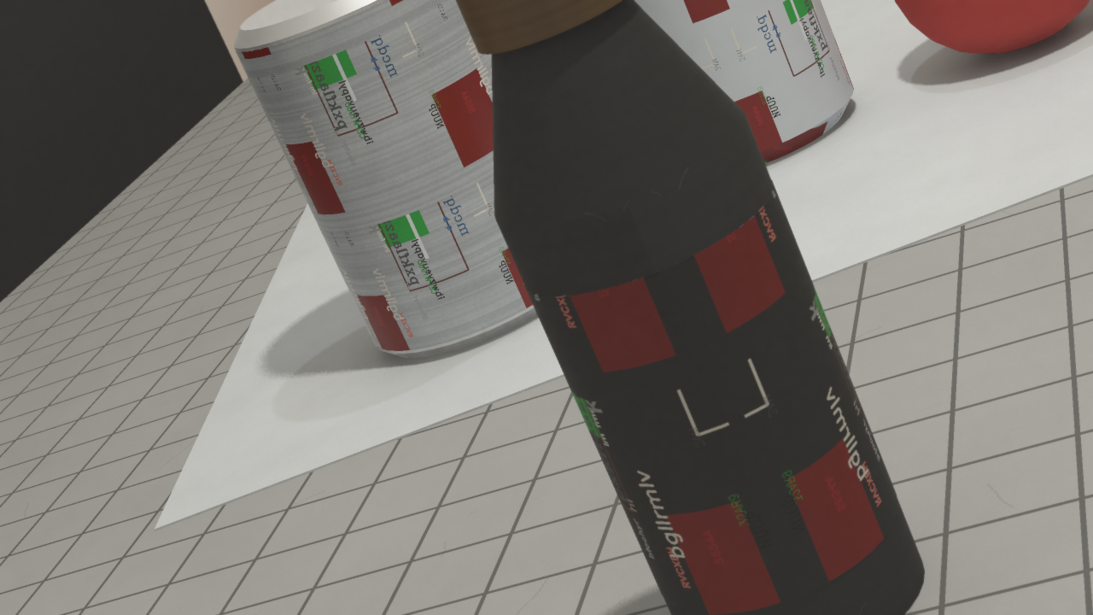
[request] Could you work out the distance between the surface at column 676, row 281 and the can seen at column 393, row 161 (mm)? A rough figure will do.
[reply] 256
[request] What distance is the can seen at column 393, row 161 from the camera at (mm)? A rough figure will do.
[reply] 593
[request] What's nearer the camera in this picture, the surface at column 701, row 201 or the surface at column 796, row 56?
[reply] surface at column 701, row 201
